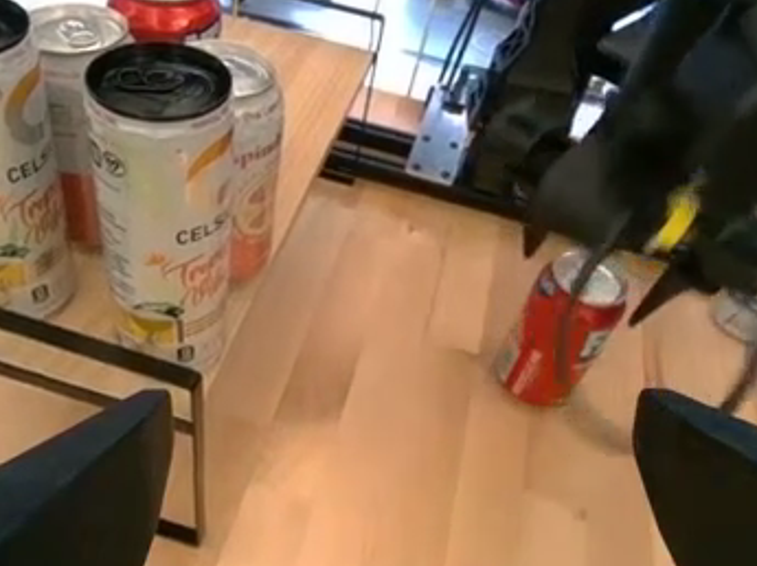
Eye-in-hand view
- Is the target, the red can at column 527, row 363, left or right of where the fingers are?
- right
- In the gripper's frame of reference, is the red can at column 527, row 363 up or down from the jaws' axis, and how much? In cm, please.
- down: 17.4 centimetres
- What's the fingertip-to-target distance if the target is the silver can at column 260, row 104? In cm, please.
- roughly 25.6 centimetres
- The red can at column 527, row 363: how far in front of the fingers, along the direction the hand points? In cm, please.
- roughly 38.7 centimetres
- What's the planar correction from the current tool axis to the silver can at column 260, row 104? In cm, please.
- left: 4.5 centimetres, up: 2.5 centimetres
